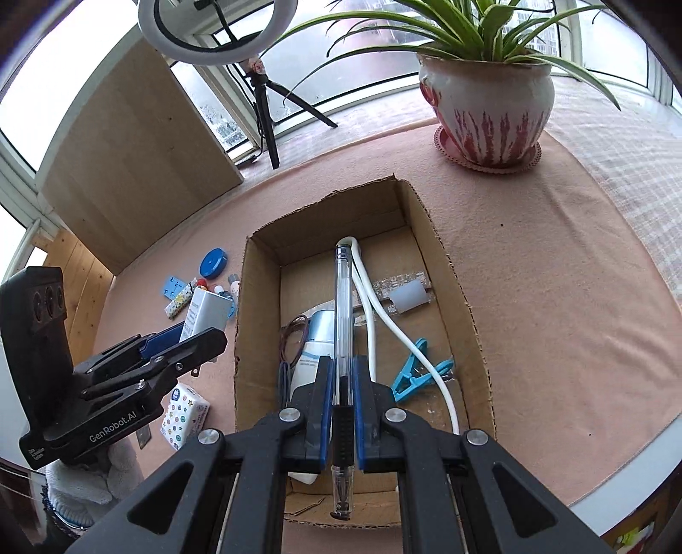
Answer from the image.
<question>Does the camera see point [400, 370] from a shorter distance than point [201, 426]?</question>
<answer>yes</answer>
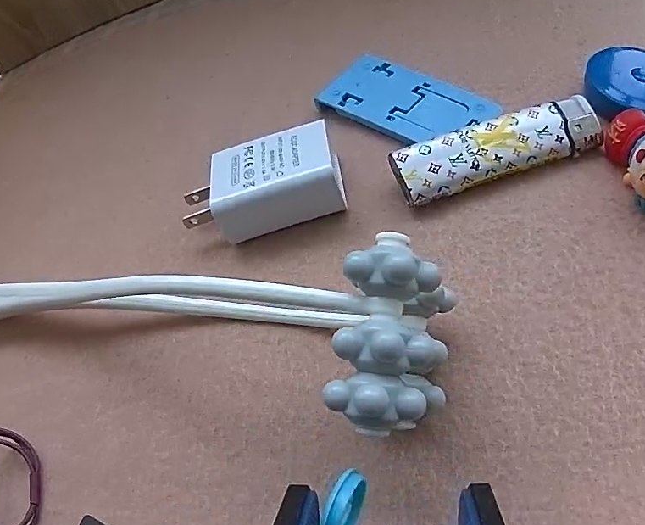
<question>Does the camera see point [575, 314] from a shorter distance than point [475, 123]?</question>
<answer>yes</answer>
